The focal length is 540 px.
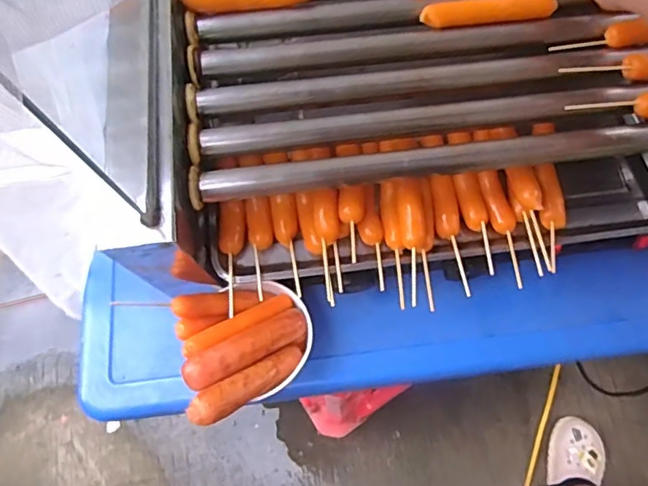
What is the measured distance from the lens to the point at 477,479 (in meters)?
1.11

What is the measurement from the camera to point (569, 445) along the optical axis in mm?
1096

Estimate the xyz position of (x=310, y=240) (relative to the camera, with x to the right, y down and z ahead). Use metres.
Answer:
(-0.010, -0.003, 0.457)

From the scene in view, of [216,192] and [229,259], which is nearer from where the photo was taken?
[216,192]

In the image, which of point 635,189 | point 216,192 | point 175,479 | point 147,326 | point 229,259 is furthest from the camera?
point 175,479

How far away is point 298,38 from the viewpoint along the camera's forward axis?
18.28 inches

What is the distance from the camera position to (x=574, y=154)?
412 millimetres

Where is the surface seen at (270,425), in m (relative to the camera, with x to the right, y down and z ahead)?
(-0.108, 0.377, 1.156)

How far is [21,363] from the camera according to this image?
4.076ft

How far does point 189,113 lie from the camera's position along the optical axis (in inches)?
16.61

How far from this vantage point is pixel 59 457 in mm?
1167

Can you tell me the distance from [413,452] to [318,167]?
2.964 feet

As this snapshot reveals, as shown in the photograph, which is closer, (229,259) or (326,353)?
(229,259)

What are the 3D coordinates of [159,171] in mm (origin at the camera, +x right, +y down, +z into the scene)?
(-113, -51, 378)

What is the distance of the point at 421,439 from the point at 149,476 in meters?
0.57

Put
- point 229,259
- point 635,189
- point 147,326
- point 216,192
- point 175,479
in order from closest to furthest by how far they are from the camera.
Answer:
point 216,192 → point 229,259 → point 635,189 → point 147,326 → point 175,479

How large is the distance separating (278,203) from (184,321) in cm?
13.2

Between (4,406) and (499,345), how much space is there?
1.10 m

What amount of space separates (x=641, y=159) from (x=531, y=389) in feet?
2.62

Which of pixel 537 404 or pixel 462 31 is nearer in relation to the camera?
pixel 462 31

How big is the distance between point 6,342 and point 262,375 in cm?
102.3

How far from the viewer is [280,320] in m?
0.50

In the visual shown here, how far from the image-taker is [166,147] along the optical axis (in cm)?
38.4
